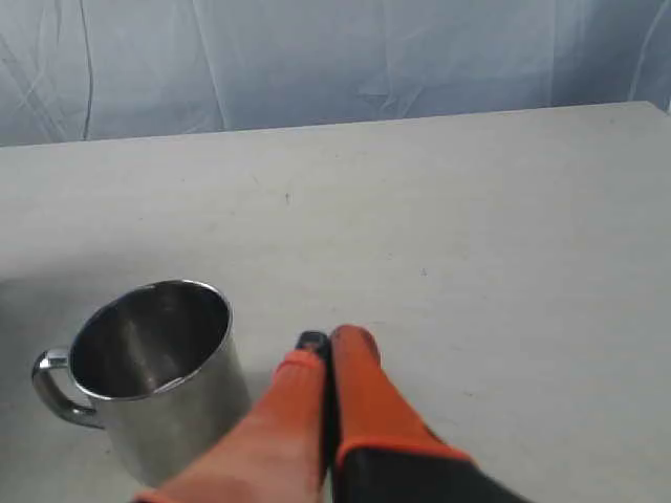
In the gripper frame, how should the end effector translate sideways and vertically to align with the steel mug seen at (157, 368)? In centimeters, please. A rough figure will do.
You'd move 11 cm left and 12 cm down.
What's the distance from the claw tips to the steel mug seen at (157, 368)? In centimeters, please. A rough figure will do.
It's 23 cm.
